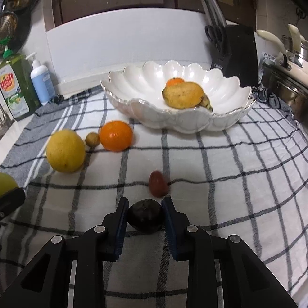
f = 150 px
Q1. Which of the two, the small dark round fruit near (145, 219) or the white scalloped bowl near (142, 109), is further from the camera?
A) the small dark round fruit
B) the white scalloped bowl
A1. B)

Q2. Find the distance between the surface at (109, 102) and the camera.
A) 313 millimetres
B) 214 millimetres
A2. A)

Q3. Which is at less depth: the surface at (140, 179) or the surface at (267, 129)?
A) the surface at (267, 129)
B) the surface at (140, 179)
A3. B)

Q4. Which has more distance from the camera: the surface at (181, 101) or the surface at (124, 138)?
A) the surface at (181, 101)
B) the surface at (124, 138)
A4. A)

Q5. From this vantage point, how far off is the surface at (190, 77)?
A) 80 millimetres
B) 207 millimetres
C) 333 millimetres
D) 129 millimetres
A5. C)

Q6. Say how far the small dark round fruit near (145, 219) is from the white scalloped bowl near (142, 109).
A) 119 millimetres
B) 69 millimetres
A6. A)

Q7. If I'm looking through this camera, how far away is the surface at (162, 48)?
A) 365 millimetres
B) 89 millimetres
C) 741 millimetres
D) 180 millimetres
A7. A)

